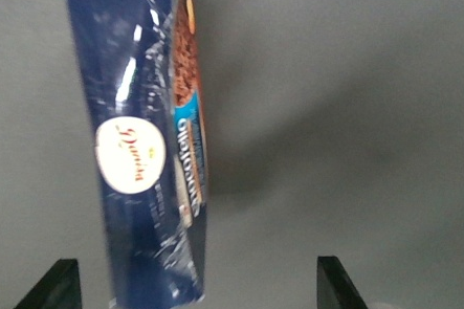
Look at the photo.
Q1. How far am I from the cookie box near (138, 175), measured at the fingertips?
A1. Roughly 47 millimeters.

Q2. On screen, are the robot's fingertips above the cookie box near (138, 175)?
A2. No.

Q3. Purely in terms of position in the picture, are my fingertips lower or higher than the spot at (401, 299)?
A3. Higher.

